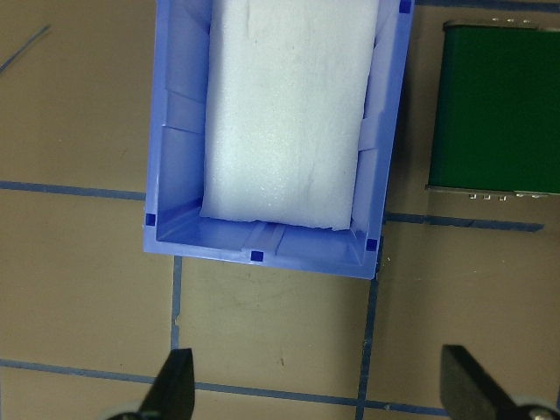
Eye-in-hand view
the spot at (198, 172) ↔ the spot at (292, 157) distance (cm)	10.4
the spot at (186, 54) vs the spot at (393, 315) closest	spot at (186, 54)
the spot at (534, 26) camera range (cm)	36.9
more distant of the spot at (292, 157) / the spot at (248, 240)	spot at (292, 157)
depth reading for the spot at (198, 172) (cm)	44.1
